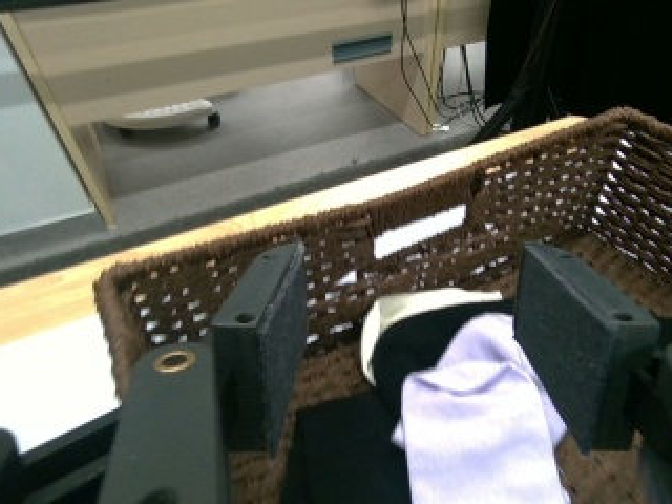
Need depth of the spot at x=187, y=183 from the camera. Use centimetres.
It's 160.3cm away.

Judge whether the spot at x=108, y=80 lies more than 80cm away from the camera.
Yep

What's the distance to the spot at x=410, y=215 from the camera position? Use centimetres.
Roughly 29.5cm.

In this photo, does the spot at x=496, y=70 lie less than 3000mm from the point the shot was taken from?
Yep

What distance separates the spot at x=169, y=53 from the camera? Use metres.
Around 1.283m.

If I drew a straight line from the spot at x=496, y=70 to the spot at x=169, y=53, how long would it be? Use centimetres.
Straight line: 105.5cm.

